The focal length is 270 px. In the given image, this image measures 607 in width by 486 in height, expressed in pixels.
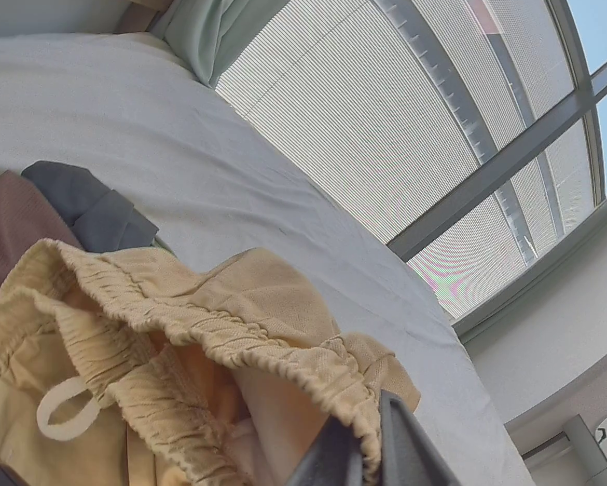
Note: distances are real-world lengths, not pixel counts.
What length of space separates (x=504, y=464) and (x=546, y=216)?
1.76 metres

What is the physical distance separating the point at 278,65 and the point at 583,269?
2464 mm

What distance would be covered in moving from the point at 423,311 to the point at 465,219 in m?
0.73

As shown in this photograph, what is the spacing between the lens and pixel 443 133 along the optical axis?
3.995ft

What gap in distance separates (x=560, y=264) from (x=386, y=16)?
2.10 metres

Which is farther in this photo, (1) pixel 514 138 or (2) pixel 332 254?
(1) pixel 514 138

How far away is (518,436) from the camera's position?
1514mm

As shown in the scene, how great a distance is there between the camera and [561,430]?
1.27 meters

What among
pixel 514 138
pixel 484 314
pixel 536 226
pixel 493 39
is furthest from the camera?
pixel 484 314

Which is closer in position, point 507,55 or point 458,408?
point 458,408

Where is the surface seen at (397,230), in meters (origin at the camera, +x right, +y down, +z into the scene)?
(0.563, -0.081, 1.565)

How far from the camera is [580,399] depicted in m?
1.28

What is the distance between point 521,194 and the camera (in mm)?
1343

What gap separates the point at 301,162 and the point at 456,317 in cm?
175.3

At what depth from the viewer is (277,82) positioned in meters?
1.02

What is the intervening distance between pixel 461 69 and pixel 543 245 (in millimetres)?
1589

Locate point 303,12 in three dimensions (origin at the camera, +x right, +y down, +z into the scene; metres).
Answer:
(-0.044, -0.885, 0.863)

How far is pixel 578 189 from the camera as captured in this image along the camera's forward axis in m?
1.36

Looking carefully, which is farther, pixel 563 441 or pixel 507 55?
pixel 563 441

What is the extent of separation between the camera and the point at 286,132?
1155mm

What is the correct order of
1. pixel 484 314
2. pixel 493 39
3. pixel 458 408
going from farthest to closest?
pixel 484 314 > pixel 493 39 > pixel 458 408

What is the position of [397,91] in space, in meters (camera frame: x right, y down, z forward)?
(0.399, -0.701, 1.082)

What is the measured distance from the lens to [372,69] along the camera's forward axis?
1.02m
